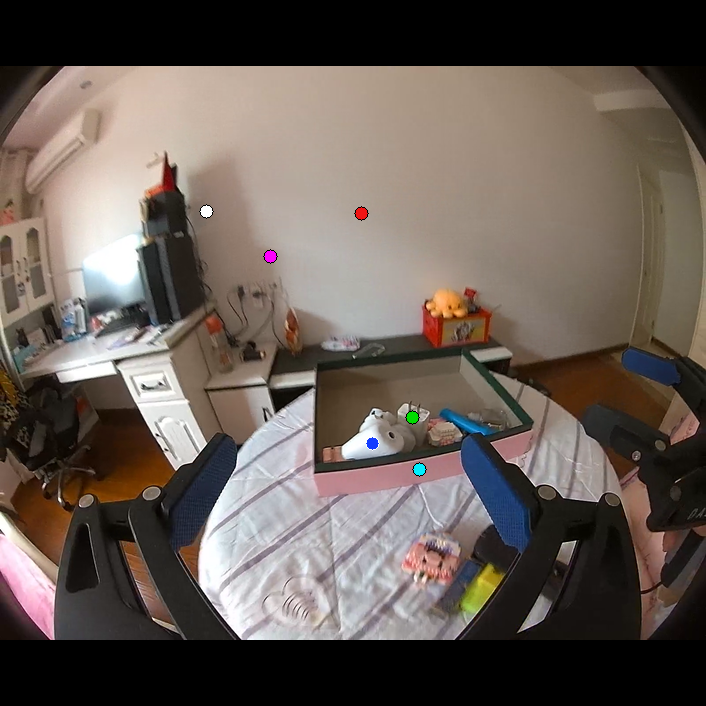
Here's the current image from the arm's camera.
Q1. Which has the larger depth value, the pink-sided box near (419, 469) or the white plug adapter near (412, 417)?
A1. the white plug adapter

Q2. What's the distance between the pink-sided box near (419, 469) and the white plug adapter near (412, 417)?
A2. ~2.7 inches

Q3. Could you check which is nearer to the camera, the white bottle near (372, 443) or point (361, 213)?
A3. the white bottle near (372, 443)

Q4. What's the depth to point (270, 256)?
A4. ~48.4 inches

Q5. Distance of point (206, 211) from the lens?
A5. ~42.7 inches

